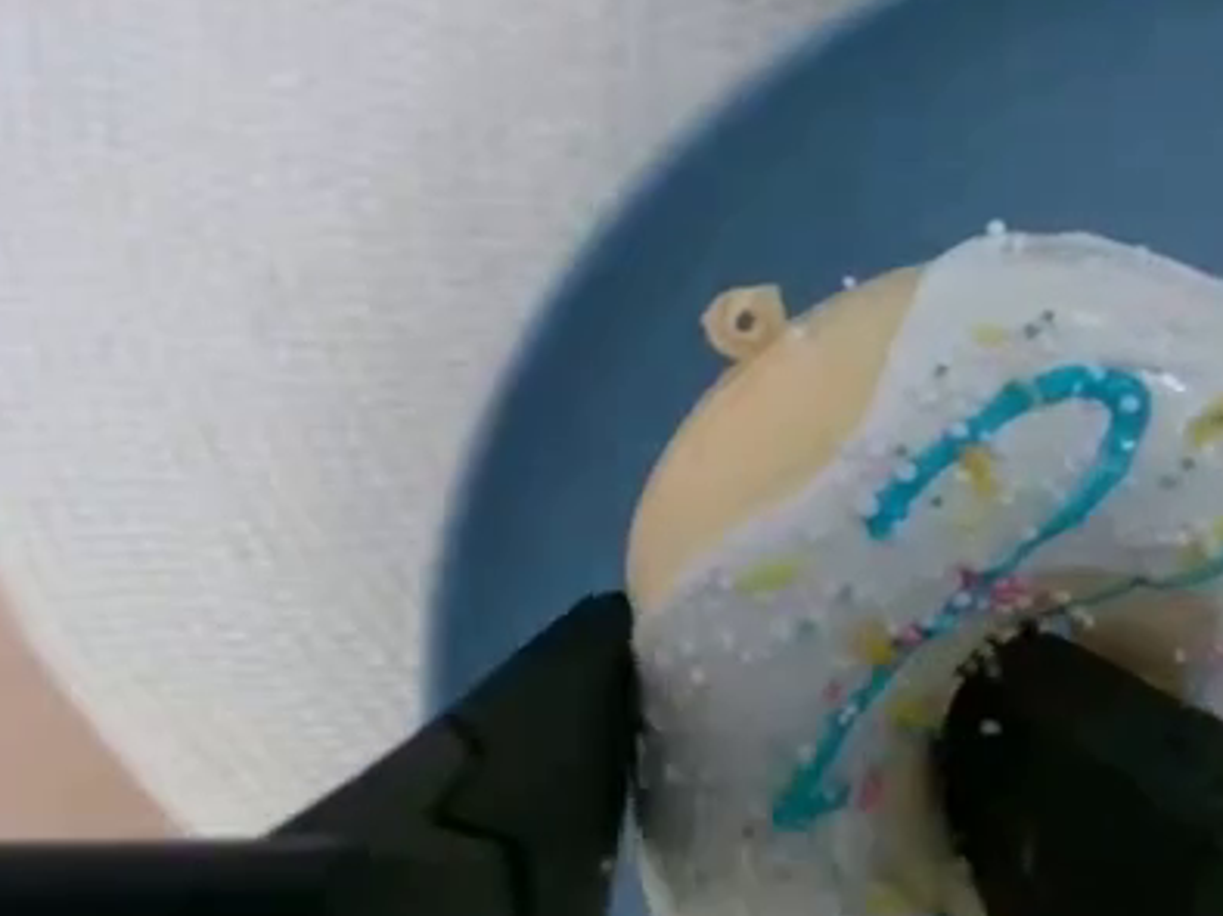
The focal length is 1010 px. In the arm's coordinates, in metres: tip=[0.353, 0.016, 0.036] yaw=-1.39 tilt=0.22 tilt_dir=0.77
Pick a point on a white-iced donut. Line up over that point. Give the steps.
White-iced donut: pixel (1075, 554)
Spot straight below the gripper: (767, 613)
Error right in the image ≈ 0.025 m
Error up in the image ≈ 0.015 m
Image right, in the arm's axes = (cos(yaw), sin(yaw)) = (cos(-1.39), sin(-1.39)) = (0.180, -0.984)
Image up, in the arm's axes = (-sin(yaw), cos(yaw)) = (0.984, 0.180)
Move = error right * image right + error up * image up = 0.025 * (0.180, -0.984) + 0.015 * (0.984, 0.180) = (0.019, -0.022) m
Goal = tip + move = (0.353, 0.016) + (0.019, -0.022) = (0.372, -0.006) m
Length of the move = sqrt(0.019^2 + (-0.022)^2) = 0.029 m
Lined up before moving (within 0.02 m)? 0.029 >= 0.02, so no
